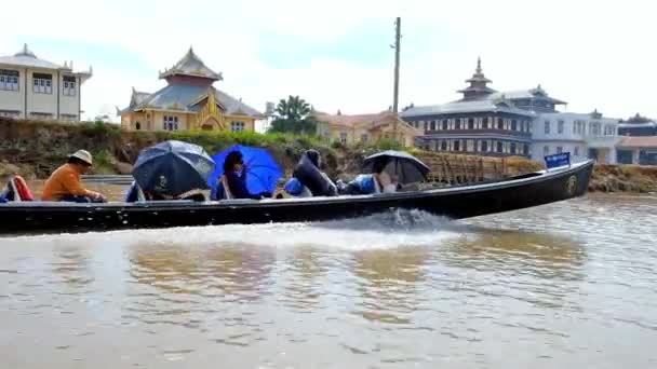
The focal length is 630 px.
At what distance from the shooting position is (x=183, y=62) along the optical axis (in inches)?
1652

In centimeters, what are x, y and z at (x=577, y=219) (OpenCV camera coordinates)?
(653, 92, 1648)

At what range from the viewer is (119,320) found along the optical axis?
4.95 meters

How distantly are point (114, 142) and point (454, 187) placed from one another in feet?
69.5

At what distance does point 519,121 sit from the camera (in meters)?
56.7

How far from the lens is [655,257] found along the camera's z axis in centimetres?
973

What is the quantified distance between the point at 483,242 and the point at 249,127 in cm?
3338

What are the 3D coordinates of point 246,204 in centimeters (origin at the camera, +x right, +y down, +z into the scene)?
(-128, 31, 986)

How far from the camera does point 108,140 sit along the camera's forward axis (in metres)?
28.9

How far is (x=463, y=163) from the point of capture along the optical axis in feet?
114

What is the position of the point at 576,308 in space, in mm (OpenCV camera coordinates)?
(2374, 1185, 6016)

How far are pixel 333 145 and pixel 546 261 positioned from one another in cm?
2546

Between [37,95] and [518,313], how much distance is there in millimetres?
37842

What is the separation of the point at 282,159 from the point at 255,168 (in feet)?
65.4

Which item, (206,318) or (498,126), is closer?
(206,318)

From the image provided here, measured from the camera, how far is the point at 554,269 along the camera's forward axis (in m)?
8.15

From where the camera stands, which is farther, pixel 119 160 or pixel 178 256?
pixel 119 160

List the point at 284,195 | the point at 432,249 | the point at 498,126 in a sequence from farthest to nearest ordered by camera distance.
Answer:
the point at 498,126 > the point at 284,195 > the point at 432,249

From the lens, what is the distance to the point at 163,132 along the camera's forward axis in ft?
100

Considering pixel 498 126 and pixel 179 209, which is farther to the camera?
pixel 498 126

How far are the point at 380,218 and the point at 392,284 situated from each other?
4.37 m

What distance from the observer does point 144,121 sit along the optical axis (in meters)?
40.2

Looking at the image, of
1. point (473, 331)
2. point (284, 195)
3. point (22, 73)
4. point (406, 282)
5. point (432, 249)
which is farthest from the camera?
point (22, 73)
